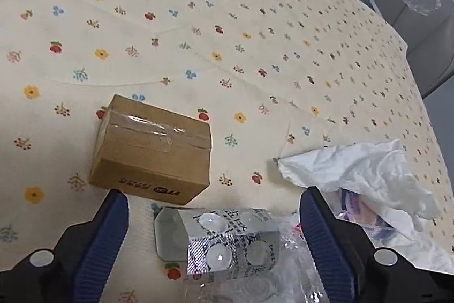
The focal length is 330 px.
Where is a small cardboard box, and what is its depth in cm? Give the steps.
Pixel: (151, 152)
Opposite edges: (97, 138), (209, 165)
Size in pixels = sqrt((209 - 97)^2 + (165 - 138)^2) = 115 px
True size ≈ 4.7 cm
Depth = focal length * true size / size in pixels = 330 * 4.7 / 115 = 13.5 cm
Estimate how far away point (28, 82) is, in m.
0.141
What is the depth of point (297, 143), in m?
0.216
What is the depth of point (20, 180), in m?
0.116
